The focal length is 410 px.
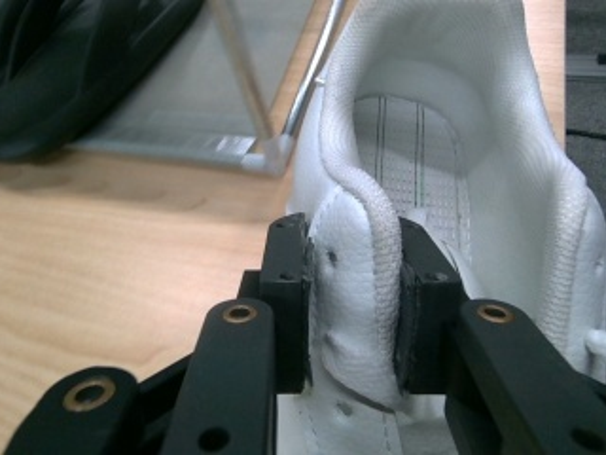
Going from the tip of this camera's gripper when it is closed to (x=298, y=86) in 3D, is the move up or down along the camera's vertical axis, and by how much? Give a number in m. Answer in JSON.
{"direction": "up", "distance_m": 0.114}

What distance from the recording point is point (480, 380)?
0.204 feet

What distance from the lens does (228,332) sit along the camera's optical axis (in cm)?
6.7

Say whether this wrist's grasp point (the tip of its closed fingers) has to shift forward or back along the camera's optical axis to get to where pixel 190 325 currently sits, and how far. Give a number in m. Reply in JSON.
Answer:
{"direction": "forward", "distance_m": 0.124}

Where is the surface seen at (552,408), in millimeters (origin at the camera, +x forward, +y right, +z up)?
(51, 31, -23)

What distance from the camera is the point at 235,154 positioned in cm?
28.7

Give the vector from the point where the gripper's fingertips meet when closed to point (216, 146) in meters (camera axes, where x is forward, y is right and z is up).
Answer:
(0.181, -0.072, 0.064)

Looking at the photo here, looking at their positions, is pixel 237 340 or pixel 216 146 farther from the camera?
pixel 216 146

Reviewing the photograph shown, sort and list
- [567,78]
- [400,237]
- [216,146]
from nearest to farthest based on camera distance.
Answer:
[400,237]
[216,146]
[567,78]

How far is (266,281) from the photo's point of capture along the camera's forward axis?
0.077 m

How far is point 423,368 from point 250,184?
0.214 metres

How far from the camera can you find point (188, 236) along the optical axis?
0.874 feet

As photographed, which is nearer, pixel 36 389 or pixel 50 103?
pixel 36 389

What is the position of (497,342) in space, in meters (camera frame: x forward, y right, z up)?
(0.063, 0.030, -0.018)

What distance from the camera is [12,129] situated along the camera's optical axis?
0.964 feet

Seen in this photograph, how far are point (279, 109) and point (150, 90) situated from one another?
116 millimetres

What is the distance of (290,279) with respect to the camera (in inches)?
3.06

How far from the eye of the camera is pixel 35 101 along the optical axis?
12.02 inches

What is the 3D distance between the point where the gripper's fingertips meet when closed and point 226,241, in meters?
0.158

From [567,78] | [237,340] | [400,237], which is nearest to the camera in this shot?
[237,340]

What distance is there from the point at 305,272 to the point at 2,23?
393 millimetres

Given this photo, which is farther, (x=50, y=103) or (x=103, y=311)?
(x=50, y=103)

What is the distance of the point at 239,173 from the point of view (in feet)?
0.935

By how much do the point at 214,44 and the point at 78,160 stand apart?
0.487 ft

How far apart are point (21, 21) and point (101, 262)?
0.715 feet

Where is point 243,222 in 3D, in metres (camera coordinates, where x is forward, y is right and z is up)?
(0.263, -0.038, 0.003)

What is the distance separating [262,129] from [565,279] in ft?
0.588
